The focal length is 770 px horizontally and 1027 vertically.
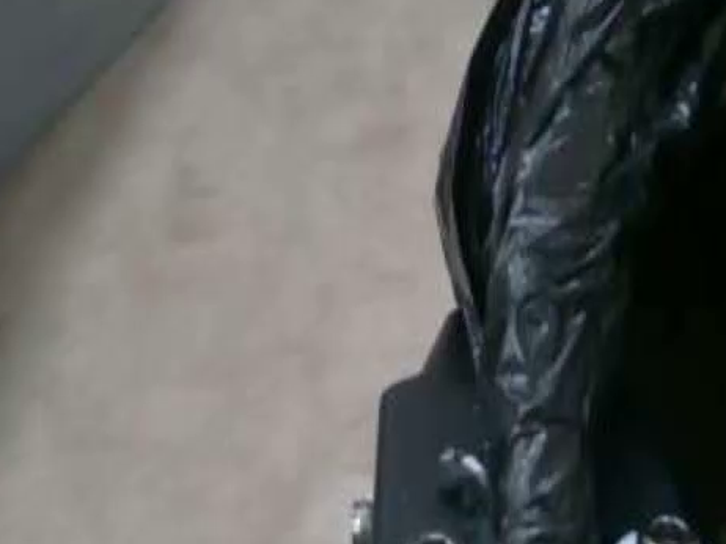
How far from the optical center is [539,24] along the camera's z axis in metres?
0.124

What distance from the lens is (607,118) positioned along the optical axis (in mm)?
111

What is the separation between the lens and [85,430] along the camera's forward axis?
56.9 cm

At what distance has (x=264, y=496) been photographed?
0.515 meters

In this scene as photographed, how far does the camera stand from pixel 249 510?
1.677 ft

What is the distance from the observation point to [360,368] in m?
0.553

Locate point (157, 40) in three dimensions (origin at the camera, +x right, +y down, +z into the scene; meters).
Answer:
(-0.235, -0.199, 0.919)

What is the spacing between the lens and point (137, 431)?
0.559 meters

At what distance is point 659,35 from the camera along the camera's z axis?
114 mm

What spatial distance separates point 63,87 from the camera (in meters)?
0.897

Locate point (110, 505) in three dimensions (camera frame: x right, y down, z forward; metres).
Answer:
(-0.176, 0.123, 0.532)
